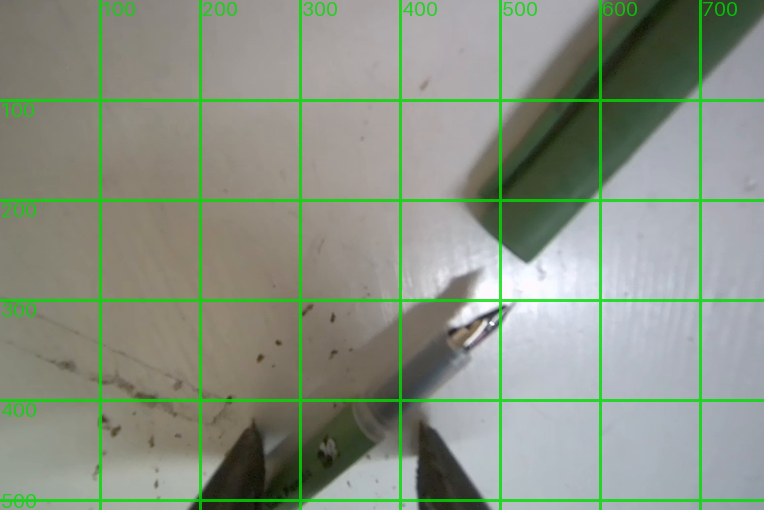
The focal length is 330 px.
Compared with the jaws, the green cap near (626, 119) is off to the right.
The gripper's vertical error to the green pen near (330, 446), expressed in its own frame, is 9 millimeters up.
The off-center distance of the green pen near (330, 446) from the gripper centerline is 2 millimeters to the left.
